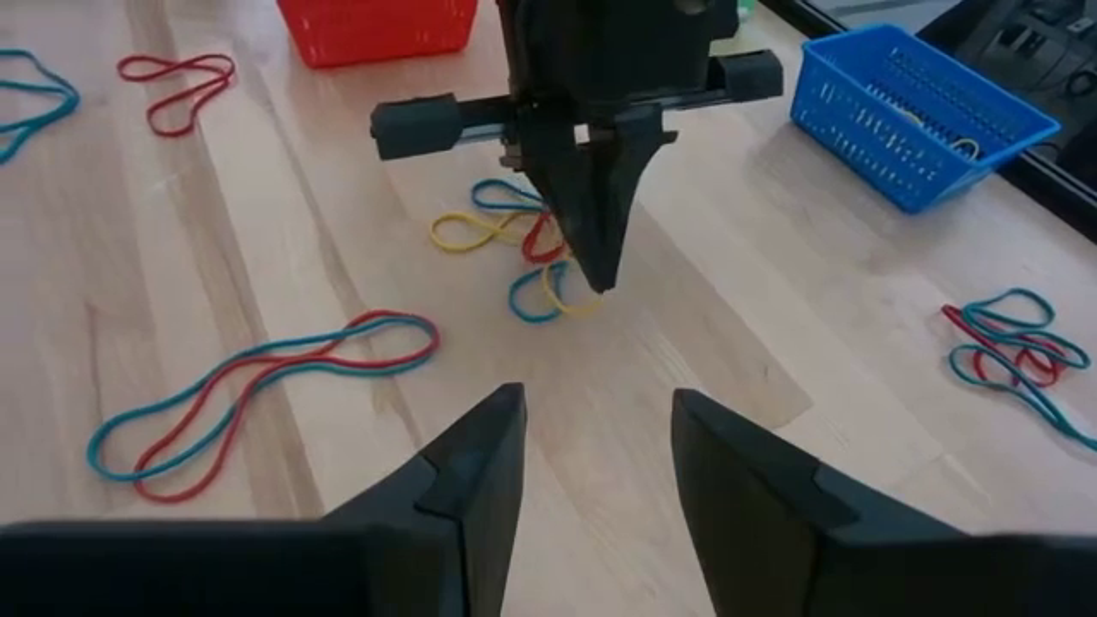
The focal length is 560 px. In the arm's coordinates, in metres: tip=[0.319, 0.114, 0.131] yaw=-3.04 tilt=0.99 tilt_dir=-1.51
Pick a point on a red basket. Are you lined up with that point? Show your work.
Red basket: at (348, 31)
Where the gripper would land if it went straight down: (559, 563)
Gap right in the image ≈ -0.149 m
Gap up in the image ≈ 0.340 m
Image right, in the arm's axes = (cos(yaw), sin(yaw)) = (cos(-3.04), sin(-3.04)) = (-0.995, -0.101)
Image up, in the arm's axes = (-sin(yaw), cos(yaw)) = (0.101, -0.995)
Move = gap right · image right + gap up · image up = -0.149 · (-0.995, -0.101) + 0.340 · (0.101, -0.995) = (0.183, -0.323) m
Goal = tip + move = (0.319, 0.114) + (0.183, -0.323) = (0.502, -0.209) m
Distance to move = √(0.183² + (-0.323)²) = 0.371 m
Lined up (within 0.02 m)? 0.371 ≥ 0.02, so no
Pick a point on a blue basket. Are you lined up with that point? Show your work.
Blue basket: at (897, 137)
Where the gripper would land if it went straight down: (559, 563)
Gap right in the image ≈ 0.229 m
Gap up in the image ≈ 0.263 m
Image right, in the arm's axes = (cos(yaw), sin(yaw)) = (cos(-3.04), sin(-3.04)) = (-0.995, -0.101)
Image up, in the arm's axes = (-sin(yaw), cos(yaw)) = (0.101, -0.995)
Move = gap right · image right + gap up · image up = 0.229 · (-0.995, -0.101) + 0.263 · (0.101, -0.995) = (-0.201, -0.285) m
Goal = tip + move = (0.319, 0.114) + (-0.201, -0.285) = (0.118, -0.171) m
Distance to move = √((-0.201)² + (-0.285)²) = 0.349 m
Lined up (within 0.02 m)? 0.349 ≥ 0.02, so no
